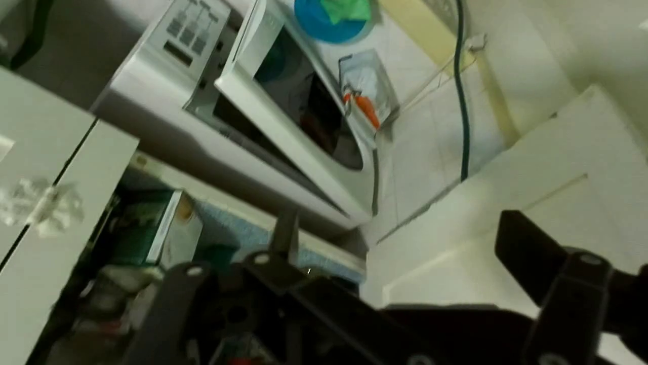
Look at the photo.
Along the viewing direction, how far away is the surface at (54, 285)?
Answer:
0.311 meters
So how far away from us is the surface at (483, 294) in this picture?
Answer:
0.397 meters
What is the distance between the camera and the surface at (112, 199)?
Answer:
0.430 meters
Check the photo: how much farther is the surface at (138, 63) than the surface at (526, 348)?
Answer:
0.359 meters
